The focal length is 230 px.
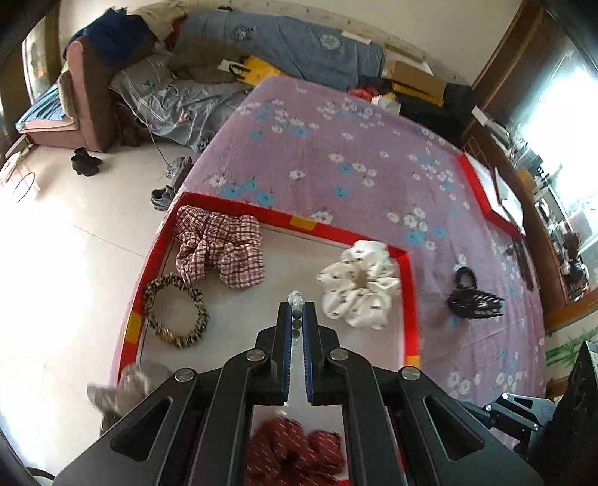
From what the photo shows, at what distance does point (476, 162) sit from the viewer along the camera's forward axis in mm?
525

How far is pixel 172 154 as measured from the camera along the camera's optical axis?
1232 millimetres

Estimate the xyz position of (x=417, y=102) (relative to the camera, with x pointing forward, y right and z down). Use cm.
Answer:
(96.0, 66.8, -81.9)

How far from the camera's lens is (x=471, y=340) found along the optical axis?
0.846 ft

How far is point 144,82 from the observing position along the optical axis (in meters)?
0.846

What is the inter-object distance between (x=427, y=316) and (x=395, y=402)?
0.239 meters

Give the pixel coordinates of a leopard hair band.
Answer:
(176,310)

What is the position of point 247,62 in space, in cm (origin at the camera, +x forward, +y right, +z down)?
(104.1, -30.9, -114.9)

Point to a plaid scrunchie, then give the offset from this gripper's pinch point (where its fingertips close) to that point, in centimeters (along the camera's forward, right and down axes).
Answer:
(221, 247), offset (5.5, -6.4, -3.7)

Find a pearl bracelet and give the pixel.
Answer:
(295, 299)

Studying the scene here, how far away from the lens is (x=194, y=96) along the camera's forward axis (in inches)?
36.51

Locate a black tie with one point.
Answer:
(473,297)

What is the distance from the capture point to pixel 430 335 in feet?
0.802

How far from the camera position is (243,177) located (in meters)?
0.276

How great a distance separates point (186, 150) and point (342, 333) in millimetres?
1496

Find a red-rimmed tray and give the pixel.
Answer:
(292,219)

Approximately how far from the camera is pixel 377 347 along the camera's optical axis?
21.6 centimetres

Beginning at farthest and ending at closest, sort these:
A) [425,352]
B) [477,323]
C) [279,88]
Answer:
1. [279,88]
2. [477,323]
3. [425,352]

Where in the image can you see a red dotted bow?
(295, 452)

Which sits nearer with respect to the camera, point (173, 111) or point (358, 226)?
point (358, 226)

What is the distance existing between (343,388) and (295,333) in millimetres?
62

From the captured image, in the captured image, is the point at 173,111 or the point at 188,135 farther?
the point at 188,135

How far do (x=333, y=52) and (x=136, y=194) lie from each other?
1.466 meters
